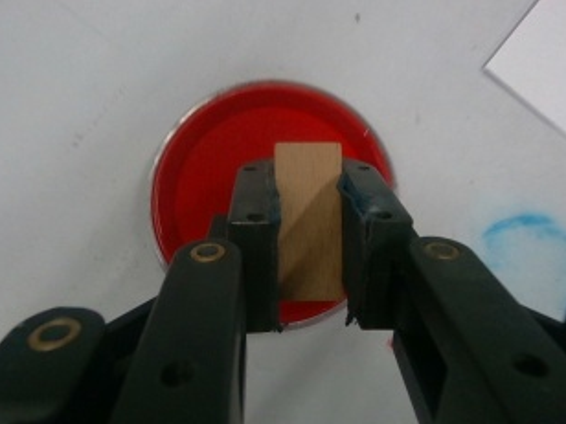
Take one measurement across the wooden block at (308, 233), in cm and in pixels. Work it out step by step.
Real span ≈ 3.9 cm
Edges: (307, 143), (309, 299)
Span in pixels = √((309 − 307)² + (299 − 143)²) = 156 px
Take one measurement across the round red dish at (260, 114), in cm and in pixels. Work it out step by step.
Real span ≈ 7.0 cm
Edges: (151, 192), (360, 118)
Span in pixels = √((360 − 151)² + (192 − 118)²) = 222 px
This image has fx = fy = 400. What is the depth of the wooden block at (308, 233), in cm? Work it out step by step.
Distance from the camera = focal length × real span ÷ span in pixels = 400 × 3.9 ÷ 156 = 10.0 cm
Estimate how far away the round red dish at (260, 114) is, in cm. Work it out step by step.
Distance from the camera = focal length × real span ÷ span in pixels = 400 × 7.0 ÷ 222 = 12.6 cm
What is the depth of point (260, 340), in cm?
13.7
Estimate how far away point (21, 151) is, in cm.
14.1
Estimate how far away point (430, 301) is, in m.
0.067
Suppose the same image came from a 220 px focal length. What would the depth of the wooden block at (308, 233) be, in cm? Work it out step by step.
Distance from the camera = focal length × real span ÷ span in pixels = 220 × 3.9 ÷ 156 = 5.5 cm
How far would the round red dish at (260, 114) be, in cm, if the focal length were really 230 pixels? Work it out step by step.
Distance from the camera = focal length × real span ÷ span in pixels = 230 × 7.0 ÷ 222 = 7.3 cm
